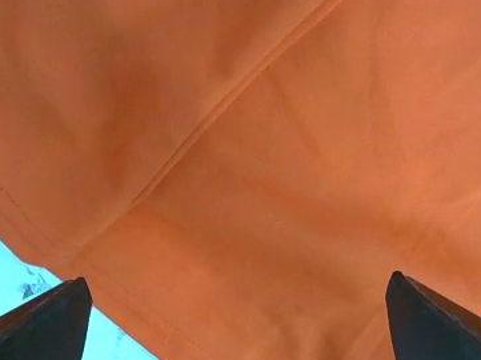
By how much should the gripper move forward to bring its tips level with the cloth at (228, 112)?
0.09 metres
